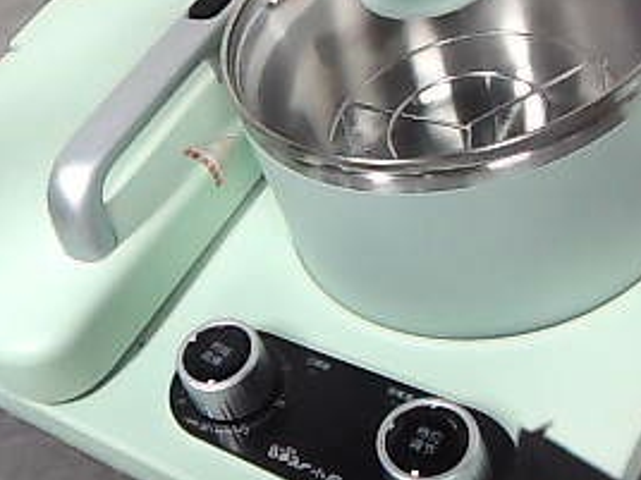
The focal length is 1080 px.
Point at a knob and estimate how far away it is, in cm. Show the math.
Position in the image: (429, 445)
Edge pixels: (387, 478), (479, 437)
Size in pixels = sqrt((479 - 387)^2 + (478 - 437)^2) = 101 px
Physical size ≈ 3.1 cm
Distance = focal length * physical size / size in pixels = 1080 * 3.1 / 101 = 33.1 cm
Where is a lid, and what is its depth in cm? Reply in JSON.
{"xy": [472, 25], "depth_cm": 37.7}
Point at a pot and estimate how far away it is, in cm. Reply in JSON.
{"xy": [520, 182], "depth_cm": 32.9}
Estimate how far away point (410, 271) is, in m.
0.366
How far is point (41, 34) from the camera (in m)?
0.558
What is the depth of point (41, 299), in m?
0.427
